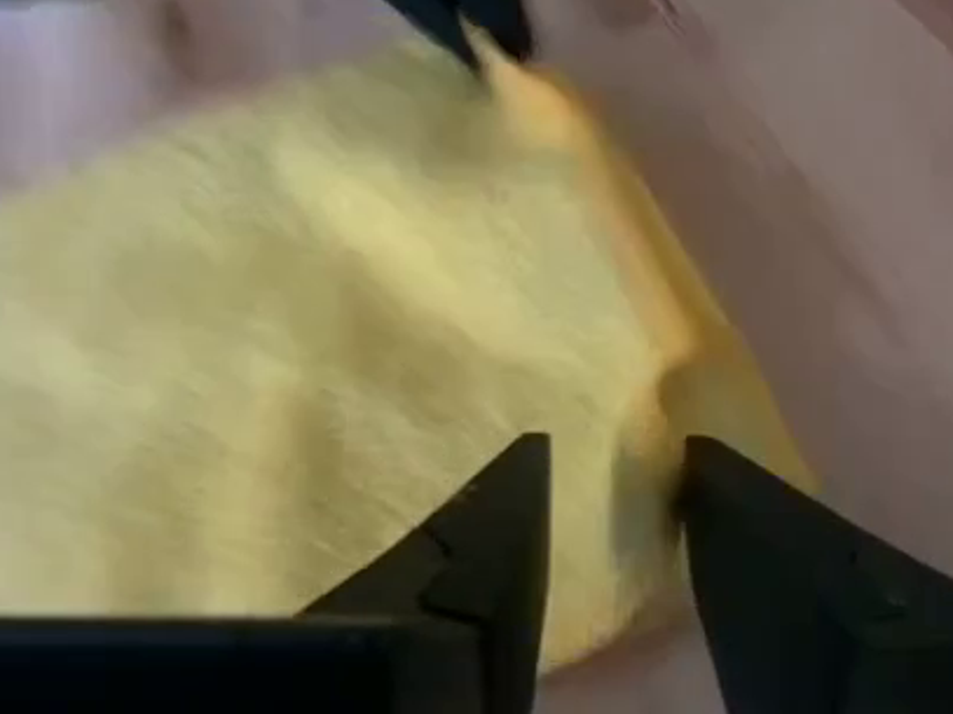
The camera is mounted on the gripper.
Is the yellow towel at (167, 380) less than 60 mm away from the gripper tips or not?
no
